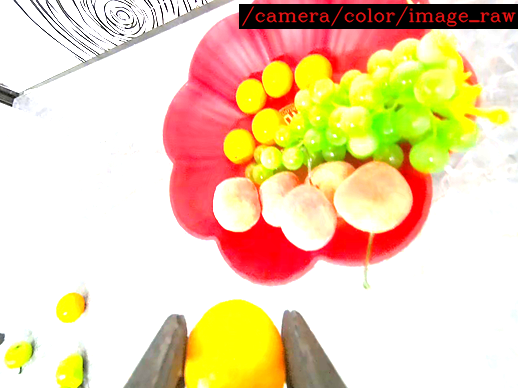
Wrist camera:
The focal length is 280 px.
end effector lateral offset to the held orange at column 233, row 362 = right: 0.1 centimeters
